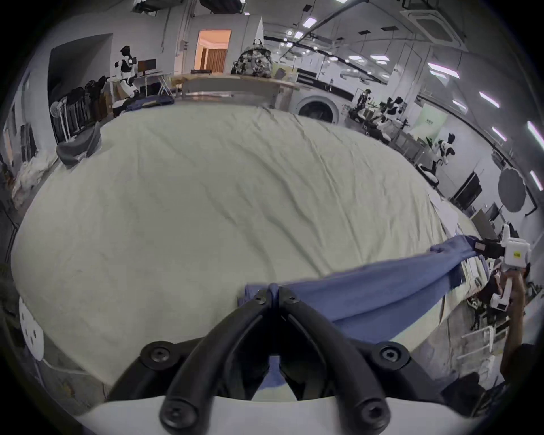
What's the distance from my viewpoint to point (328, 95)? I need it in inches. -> 44.3 inches
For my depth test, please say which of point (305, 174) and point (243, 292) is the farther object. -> Point (305, 174)
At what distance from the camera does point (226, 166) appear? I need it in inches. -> 12.9 inches
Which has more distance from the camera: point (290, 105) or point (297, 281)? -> Point (290, 105)
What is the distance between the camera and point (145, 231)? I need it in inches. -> 7.6 inches
